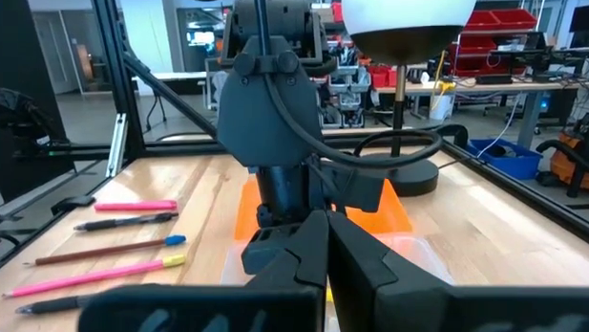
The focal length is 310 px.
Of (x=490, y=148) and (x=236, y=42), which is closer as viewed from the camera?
(x=236, y=42)

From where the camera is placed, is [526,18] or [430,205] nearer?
[430,205]

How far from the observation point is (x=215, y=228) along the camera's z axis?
435 mm

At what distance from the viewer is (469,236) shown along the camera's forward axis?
393 millimetres

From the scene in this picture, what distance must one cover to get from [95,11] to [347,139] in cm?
59.8

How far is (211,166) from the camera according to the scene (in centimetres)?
65.9

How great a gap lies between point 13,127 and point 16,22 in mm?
2342

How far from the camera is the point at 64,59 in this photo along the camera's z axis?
4189 millimetres

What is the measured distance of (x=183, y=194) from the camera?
0.54 metres

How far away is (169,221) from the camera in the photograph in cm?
45.6

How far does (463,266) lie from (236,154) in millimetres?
298

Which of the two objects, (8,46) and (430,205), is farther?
(8,46)

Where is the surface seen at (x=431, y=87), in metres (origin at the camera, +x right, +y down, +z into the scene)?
(0.987, -0.566, 2.238)

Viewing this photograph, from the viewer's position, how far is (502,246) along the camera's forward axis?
37.2 centimetres

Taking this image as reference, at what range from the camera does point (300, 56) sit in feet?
0.81

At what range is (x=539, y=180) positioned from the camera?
2216 millimetres

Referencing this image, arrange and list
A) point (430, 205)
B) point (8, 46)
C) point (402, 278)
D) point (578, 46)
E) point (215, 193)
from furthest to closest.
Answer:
point (578, 46)
point (8, 46)
point (215, 193)
point (430, 205)
point (402, 278)

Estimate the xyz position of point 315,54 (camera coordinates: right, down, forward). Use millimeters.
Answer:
(16, -86, 240)

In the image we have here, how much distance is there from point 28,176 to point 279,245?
2936 mm

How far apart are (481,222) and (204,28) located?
4741 millimetres

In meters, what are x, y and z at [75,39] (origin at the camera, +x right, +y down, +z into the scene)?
(-2.941, -1.694, 4.144)

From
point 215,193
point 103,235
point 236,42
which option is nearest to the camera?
point 236,42

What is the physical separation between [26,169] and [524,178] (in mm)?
3724
